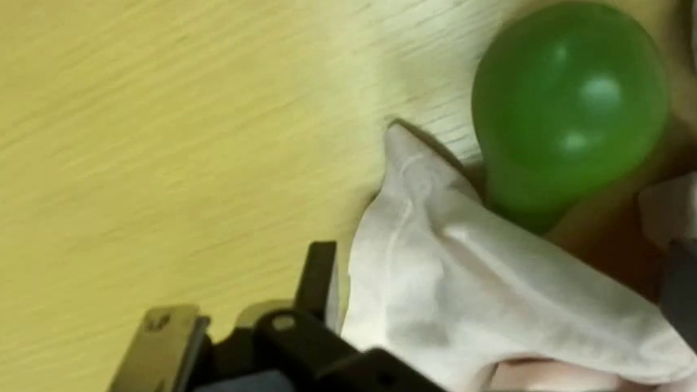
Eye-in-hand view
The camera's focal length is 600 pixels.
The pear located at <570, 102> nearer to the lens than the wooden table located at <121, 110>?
Yes.
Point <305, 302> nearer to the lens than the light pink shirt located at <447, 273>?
Yes.
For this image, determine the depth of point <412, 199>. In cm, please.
I'd estimate 26.4 cm.
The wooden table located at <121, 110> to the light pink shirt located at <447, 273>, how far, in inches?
Roughly 6.8 in in a straight line.
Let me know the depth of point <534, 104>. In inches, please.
It's 7.5 in away.
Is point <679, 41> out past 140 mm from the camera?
Yes.
